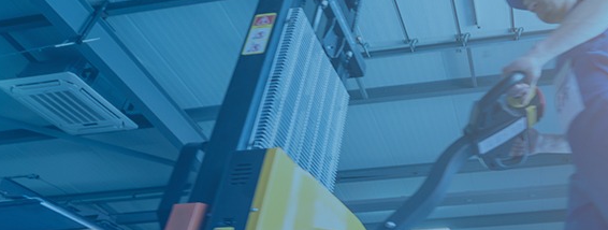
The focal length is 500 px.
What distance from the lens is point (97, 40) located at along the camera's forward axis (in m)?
4.63

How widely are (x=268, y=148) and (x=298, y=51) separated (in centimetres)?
65

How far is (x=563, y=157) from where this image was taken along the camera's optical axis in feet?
17.5

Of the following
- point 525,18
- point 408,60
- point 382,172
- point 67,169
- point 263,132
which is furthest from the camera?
point 67,169

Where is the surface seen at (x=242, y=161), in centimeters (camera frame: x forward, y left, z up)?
(167, 19, -15)

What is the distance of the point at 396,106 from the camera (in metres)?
5.13

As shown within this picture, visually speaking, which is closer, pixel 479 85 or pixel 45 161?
pixel 479 85

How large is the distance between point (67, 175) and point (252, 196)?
6.87 m

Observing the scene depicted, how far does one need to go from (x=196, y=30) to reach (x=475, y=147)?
376 cm

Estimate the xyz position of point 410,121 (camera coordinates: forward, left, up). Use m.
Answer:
(5.34, -1.17, -0.07)

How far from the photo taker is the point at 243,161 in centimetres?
167

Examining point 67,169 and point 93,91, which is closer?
point 93,91

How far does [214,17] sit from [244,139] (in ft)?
9.65

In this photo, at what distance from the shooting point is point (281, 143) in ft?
6.28

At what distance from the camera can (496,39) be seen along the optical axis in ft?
13.0

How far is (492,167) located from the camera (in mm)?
1542

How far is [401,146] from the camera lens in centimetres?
579

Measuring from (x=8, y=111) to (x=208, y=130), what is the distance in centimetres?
212

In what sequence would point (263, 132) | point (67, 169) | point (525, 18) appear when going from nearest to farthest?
point (263, 132) → point (525, 18) → point (67, 169)

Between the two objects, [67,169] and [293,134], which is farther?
[67,169]

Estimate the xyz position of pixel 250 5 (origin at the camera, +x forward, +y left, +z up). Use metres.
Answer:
(4.40, 0.40, 0.89)

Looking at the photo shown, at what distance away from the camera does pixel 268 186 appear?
61.6 inches

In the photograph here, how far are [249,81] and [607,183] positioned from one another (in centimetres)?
135
